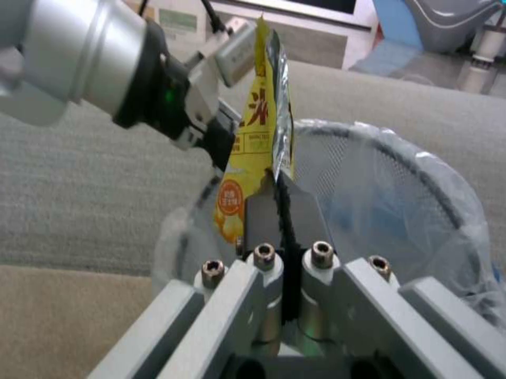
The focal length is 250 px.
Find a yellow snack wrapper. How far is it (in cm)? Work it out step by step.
Location: (262, 145)
Edges: (239, 128), (291, 141)
Span in the image = √((291 - 239)² + (141 - 128)²) = 54 px
Physical span ≈ 3.2 cm
Depth = focal length × physical span / span in the image = 250 × 3.2 / 54 = 14.8 cm
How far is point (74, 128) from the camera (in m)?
0.944
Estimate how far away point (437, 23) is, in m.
3.399
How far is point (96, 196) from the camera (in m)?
0.713
